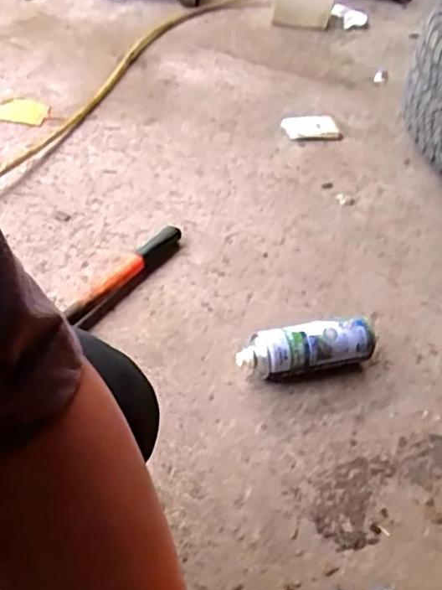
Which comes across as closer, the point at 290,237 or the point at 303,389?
the point at 303,389

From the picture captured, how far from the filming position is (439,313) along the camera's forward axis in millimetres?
946

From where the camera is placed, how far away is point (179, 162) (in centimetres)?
115.6

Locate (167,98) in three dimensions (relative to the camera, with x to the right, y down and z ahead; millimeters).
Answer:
(-120, -414, 1301)

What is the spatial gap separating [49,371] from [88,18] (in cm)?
146.5

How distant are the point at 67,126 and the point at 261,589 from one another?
0.936 metres

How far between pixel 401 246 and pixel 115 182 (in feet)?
1.649

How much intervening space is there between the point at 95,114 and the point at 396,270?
66.4 centimetres

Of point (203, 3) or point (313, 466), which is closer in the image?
point (313, 466)

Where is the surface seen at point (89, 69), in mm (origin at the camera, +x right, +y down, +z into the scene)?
(-303, -509, 1377)

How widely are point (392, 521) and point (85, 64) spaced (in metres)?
1.160

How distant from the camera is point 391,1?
1.607 m

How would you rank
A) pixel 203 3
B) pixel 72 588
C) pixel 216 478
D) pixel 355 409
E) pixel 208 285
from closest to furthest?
pixel 72 588 → pixel 216 478 → pixel 355 409 → pixel 208 285 → pixel 203 3

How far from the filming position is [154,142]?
3.876 ft

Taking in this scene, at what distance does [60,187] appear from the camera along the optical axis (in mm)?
1039

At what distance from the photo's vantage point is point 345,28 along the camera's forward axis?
4.989 ft

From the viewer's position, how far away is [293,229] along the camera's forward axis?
104.6 cm

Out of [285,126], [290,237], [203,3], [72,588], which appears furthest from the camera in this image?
[203,3]

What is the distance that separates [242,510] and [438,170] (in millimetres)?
726

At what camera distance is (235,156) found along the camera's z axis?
1.164m

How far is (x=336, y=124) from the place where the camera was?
1.248 meters

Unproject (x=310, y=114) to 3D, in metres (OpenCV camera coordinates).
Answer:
(0.175, -0.360, 1.268)

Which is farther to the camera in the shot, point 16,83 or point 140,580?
point 16,83
